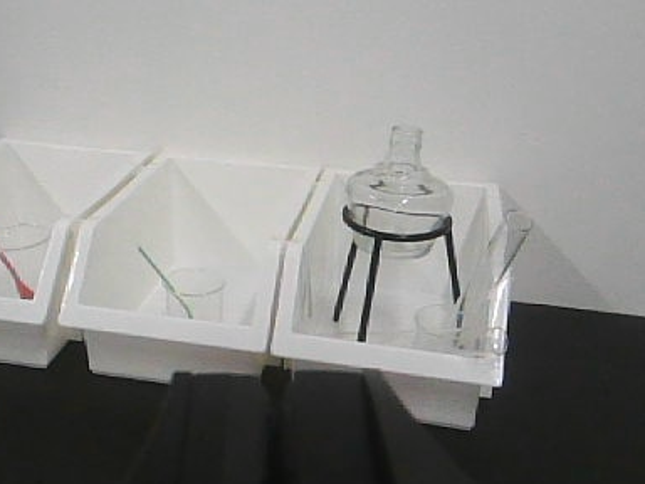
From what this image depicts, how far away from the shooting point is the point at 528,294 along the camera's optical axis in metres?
0.756

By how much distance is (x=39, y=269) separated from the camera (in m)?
0.668

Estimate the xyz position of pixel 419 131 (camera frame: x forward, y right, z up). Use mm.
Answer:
(590, 69, 78)

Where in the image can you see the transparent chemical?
[444, 326]

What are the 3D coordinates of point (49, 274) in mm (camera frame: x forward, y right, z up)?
(582, -194, -24)

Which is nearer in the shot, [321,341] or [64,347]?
[321,341]

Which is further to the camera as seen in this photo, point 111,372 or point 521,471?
point 111,372

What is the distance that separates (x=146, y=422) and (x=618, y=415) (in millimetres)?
330

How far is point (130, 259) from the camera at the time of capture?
0.657 metres

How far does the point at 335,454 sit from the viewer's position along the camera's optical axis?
0.098 metres

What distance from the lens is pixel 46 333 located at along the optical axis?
0.601 m

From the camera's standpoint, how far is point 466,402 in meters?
0.561

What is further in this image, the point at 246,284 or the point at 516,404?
the point at 246,284

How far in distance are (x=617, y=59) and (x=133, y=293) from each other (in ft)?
1.401

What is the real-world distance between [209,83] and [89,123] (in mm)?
124

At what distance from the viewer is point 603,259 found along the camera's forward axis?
732 mm

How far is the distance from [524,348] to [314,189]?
214 millimetres

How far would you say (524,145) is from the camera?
0.703 m
